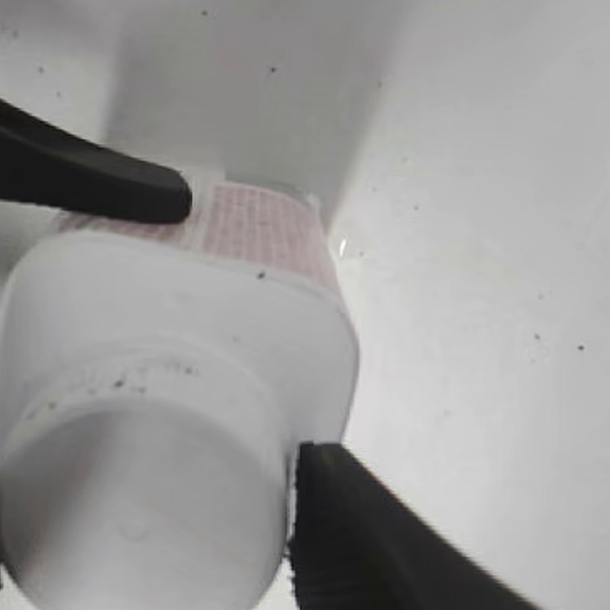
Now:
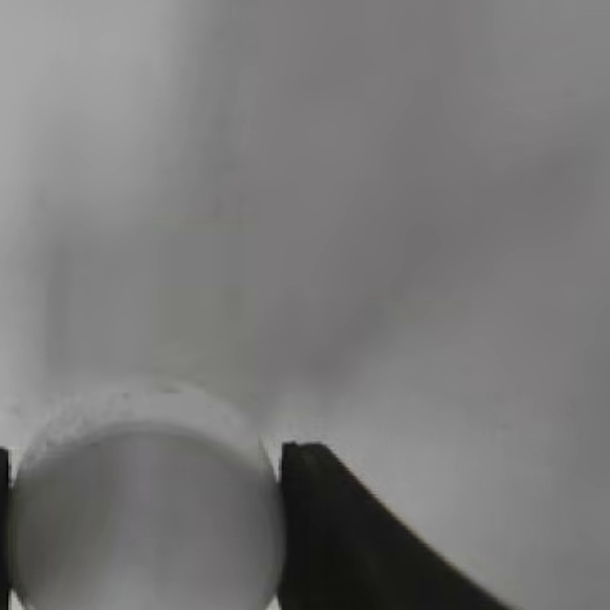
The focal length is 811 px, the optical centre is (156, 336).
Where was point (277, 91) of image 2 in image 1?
out of view
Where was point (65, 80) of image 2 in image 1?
out of view
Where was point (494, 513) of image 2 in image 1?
out of view
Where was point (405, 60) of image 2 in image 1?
out of view
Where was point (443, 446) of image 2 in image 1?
out of view
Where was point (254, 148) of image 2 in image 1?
out of view
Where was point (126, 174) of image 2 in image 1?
out of view
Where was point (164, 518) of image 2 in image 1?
out of view
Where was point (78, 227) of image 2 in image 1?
out of view
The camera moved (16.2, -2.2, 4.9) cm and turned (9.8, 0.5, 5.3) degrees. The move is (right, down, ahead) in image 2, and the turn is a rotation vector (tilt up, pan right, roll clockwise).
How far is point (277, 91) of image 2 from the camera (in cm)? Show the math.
Match in image 1: out of view, so can't triangulate
Depth ≈ 13.4 cm
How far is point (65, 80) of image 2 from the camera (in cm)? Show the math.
Match in image 1: out of view, so can't triangulate
Depth ≈ 13.7 cm
